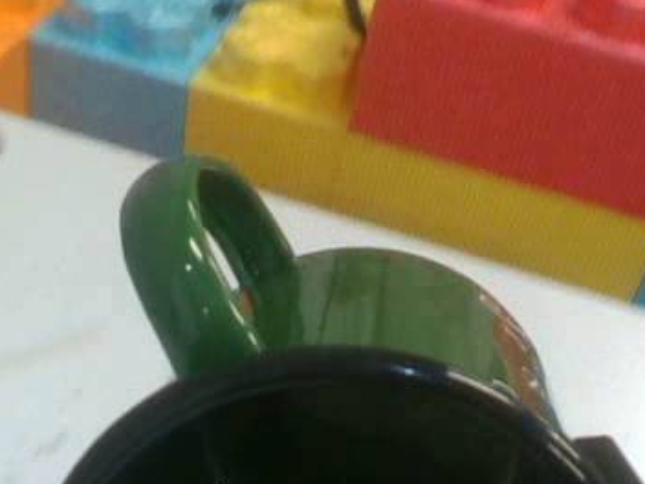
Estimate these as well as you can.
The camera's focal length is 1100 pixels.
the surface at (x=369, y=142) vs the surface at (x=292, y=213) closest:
surface at (x=292, y=213)
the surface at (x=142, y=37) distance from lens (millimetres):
1038
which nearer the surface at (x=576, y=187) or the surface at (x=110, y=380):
surface at (x=110, y=380)
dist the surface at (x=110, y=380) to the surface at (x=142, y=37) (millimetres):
520
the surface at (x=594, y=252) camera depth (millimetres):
1040
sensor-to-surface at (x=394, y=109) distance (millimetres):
992
